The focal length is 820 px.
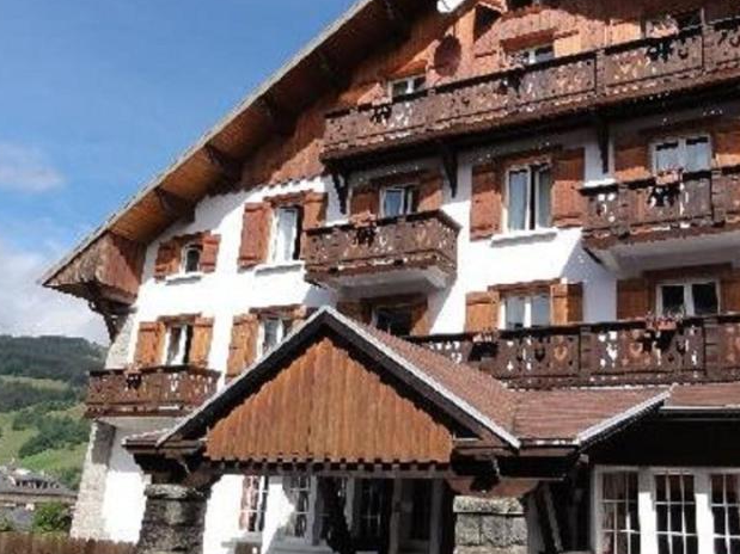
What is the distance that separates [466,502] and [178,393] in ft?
42.1

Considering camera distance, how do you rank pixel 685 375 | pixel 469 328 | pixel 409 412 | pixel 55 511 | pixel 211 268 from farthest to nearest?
pixel 55 511, pixel 211 268, pixel 469 328, pixel 685 375, pixel 409 412

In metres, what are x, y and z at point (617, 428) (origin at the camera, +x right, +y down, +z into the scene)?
(3.23, 1.97, 10.38)

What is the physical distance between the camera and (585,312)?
16473mm

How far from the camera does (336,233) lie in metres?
19.3

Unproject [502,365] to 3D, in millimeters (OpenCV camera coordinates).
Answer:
(2624, 1762, 15937)

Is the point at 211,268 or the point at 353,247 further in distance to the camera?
the point at 211,268

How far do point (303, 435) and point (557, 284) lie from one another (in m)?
8.15

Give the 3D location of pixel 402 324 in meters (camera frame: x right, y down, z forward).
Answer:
(0.78, 1.12, 19.39)

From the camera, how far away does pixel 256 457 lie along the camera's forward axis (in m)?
11.0

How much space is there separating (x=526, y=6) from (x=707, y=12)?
4621 mm

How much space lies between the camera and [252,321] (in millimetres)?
21253

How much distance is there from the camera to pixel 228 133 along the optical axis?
22536 mm

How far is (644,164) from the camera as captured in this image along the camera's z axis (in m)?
16.8

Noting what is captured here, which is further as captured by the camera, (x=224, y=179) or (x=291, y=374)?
(x=224, y=179)

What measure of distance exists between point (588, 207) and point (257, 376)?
784 cm

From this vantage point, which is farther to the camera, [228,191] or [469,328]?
[228,191]

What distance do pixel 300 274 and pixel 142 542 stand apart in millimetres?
10156

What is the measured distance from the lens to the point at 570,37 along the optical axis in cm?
1883

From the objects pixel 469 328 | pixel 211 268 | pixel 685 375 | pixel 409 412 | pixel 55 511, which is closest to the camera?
pixel 409 412

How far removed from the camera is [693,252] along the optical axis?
15435 mm

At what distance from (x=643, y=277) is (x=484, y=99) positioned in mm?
5773

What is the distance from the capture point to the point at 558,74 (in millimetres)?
17816
